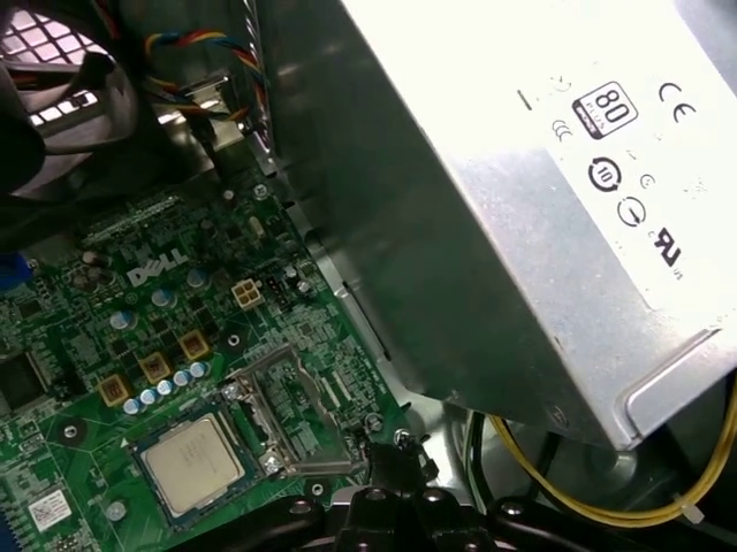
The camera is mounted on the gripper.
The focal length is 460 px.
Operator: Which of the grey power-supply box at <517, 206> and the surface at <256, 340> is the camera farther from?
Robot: The surface at <256, 340>.
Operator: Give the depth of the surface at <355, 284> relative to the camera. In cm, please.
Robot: 20.5 centimetres.
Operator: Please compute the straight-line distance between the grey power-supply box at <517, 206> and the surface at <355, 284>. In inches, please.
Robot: 5.2 inches.
